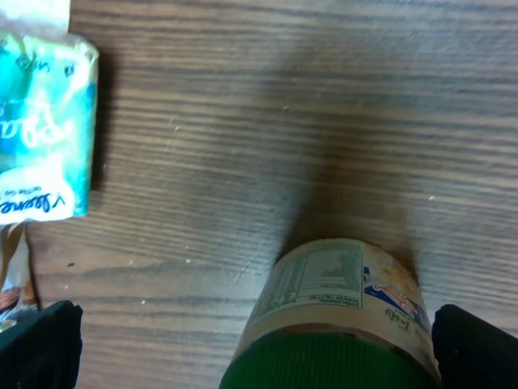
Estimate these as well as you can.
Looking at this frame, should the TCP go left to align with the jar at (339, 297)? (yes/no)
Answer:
no
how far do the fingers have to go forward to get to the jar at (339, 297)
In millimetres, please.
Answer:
Close to 10 millimetres.
